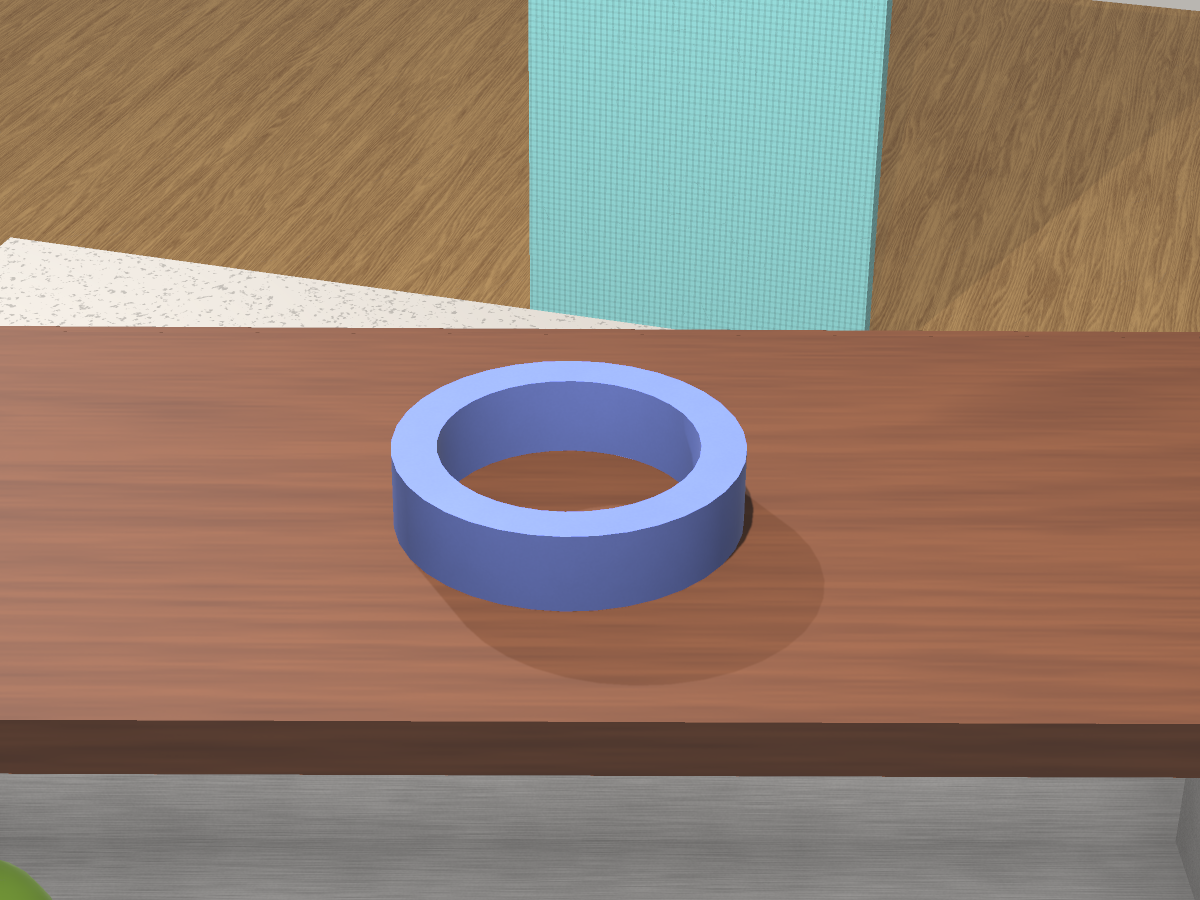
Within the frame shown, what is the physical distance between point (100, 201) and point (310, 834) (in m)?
3.19

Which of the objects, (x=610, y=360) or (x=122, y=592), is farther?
(x=610, y=360)

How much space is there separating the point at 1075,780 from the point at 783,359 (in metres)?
0.16

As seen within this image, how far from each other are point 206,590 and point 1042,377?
0.28 metres

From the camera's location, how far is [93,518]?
28.46 inches

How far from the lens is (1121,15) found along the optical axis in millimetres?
4630

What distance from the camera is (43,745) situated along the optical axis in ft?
2.10

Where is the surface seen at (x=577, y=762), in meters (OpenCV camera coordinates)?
(-0.006, 0.081, 0.645)

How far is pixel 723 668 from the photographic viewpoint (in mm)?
660

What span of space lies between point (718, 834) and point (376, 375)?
182mm

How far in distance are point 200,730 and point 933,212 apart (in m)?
3.30

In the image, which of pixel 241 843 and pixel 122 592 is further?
pixel 241 843

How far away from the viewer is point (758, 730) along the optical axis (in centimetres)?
64.0

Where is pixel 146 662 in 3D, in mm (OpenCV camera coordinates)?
(-120, 56, 660)

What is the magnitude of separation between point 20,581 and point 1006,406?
0.31 meters

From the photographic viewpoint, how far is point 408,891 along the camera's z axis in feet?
2.49

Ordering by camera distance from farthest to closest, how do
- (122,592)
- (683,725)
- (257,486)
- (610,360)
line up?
(610,360), (257,486), (122,592), (683,725)

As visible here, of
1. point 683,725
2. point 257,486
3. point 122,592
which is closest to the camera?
point 683,725

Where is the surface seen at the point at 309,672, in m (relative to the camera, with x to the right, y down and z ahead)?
(-0.077, 0.059, 0.656)

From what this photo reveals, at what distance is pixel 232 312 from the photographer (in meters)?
1.68

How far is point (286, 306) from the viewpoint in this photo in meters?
1.68

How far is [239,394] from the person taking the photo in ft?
2.59

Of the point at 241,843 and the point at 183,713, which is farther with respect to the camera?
the point at 241,843
